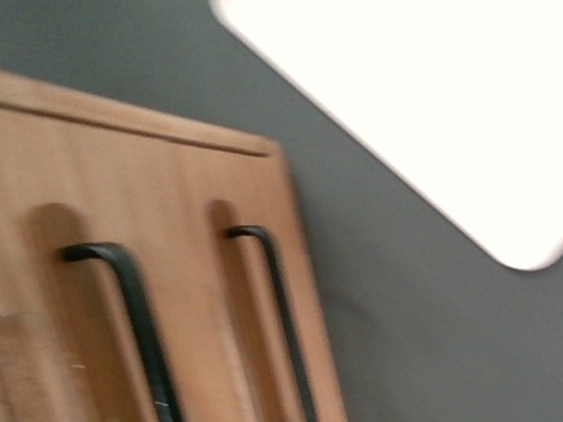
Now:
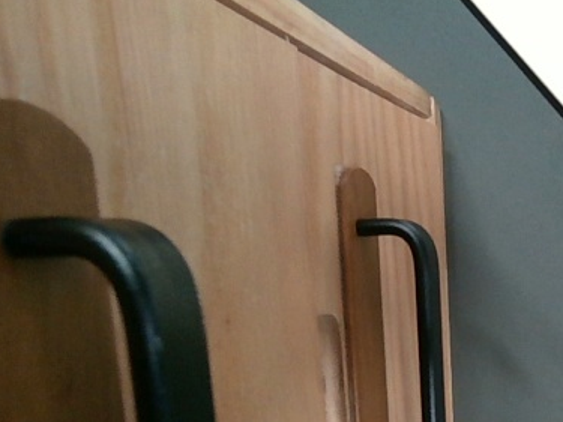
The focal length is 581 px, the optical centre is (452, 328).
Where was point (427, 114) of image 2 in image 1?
[269, 154]
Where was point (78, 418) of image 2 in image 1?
[96, 326]
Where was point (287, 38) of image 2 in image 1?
[162, 137]
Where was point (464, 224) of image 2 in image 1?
[311, 221]
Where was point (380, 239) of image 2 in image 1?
[242, 238]
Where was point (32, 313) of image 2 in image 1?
[72, 283]
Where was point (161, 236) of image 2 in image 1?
[120, 245]
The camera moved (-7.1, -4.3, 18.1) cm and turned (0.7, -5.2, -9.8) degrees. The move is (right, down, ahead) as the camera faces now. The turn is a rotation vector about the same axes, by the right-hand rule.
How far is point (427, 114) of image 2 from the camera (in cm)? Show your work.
Same point in image 1: (269, 154)
Lens distortion: small
Corrected for the turn = (269, 154) rotated by (-0.7, 5.2, 9.8) degrees = (356, 142)
Disparity in x = 356 - 427 = -71 px
Pixels from centre = 356 - 452 = -96 px
Depth = (focal length * move right - pixels from centre * move ahead) / disparity = (581 * (-7.1) - (-96) * 18.1) / (-71) = (-4125.1 - (-1737.6)) / (-71) = -2387.5 / (-71) = 33.6 cm
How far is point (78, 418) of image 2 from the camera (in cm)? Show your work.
Same point in image 1: (96, 326)
Lens distortion: small
Corrected for the turn = (96, 326) rotated by (-0.7, 5.2, 9.8) degrees = (169, 280)
Disparity in y = 280 - 418 = -138 px
Pixels from centre = 280 - 328 = -48 px
Depth = (focal length * move down - pixels from centre * move ahead) / disparity = (581 * (-4.3) - (-48) * 18.1) / (-138) = (-2498.3 - (-868.8)) / (-138) = -1629.5 / (-138) = 11.8 cm
